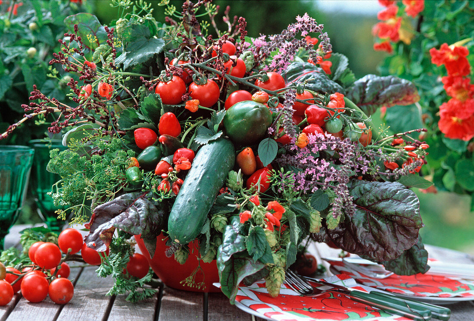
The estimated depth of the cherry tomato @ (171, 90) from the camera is 0.80m.
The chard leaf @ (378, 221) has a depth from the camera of 0.79m.
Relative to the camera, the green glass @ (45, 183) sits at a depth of 1.01m.
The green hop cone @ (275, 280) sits 0.71m from the camera.
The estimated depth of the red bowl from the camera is 0.81m.
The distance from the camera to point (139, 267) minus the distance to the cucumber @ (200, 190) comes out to 0.13m.
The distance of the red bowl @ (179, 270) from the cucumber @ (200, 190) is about 0.15m.
